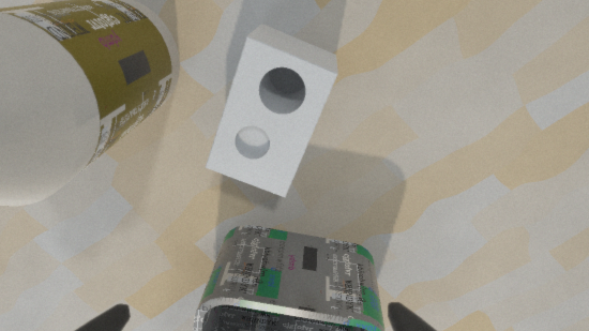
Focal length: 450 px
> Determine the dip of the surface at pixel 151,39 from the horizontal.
90 deg
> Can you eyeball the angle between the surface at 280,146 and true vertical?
90 deg
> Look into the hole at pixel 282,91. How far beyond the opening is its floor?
4.1 cm
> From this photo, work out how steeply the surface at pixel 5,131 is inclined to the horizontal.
60 deg
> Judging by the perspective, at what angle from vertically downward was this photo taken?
23 deg
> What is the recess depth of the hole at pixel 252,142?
0.6 cm
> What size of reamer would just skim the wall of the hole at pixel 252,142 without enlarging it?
1.7 cm
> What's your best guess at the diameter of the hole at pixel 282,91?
2.2 cm
